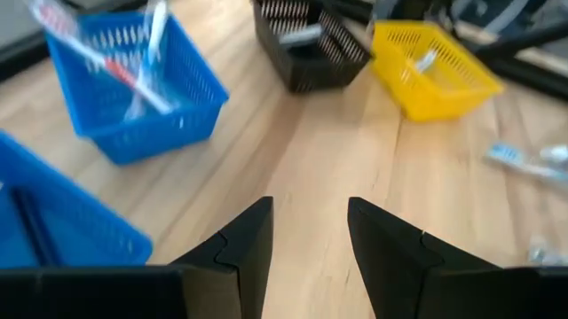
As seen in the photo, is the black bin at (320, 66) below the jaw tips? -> No.
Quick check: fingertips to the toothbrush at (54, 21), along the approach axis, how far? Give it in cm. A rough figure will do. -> Approx. 17 cm.
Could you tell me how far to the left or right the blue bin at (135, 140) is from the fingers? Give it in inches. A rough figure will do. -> Left: 5 in.
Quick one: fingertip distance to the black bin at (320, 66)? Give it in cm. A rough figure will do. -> Approx. 25 cm.
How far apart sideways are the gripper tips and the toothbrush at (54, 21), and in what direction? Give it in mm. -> Left: 208 mm.
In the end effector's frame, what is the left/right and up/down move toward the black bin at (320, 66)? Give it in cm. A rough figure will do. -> Right: 3 cm; up: 5 cm.
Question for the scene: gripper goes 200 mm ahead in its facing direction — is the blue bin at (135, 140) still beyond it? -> No.
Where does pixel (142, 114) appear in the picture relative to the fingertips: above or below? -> Above.
